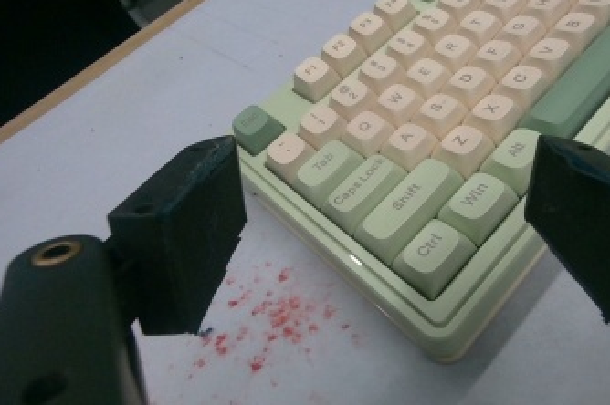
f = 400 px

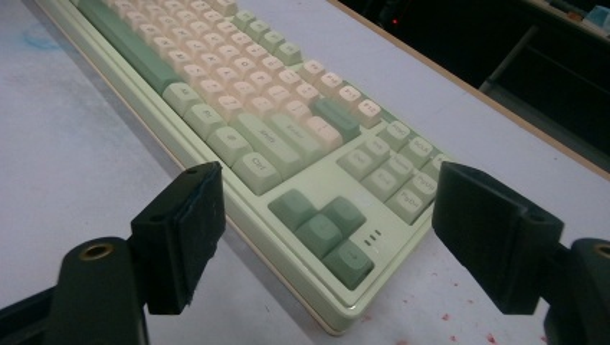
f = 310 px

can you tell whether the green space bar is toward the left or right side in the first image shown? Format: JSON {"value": "right"}
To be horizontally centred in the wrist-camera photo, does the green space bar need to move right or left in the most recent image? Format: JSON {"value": "right"}
